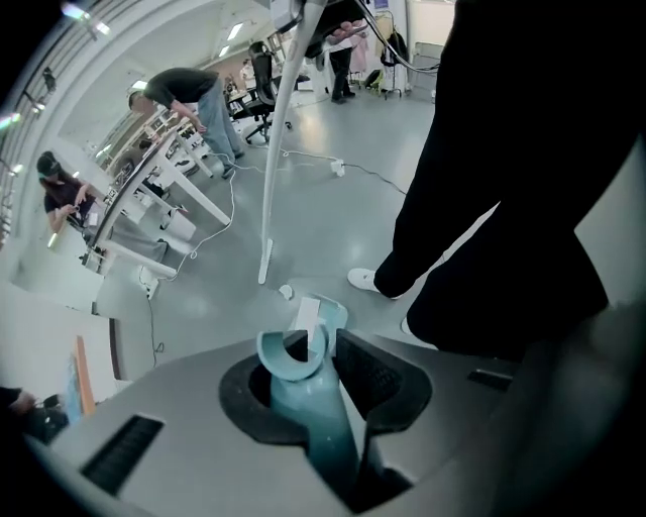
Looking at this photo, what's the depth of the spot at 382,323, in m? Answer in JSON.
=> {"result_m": 0.692}
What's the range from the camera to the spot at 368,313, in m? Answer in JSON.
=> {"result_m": 0.722}
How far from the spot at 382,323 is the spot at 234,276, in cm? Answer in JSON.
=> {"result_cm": 94.2}
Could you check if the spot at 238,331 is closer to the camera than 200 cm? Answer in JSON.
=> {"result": true}
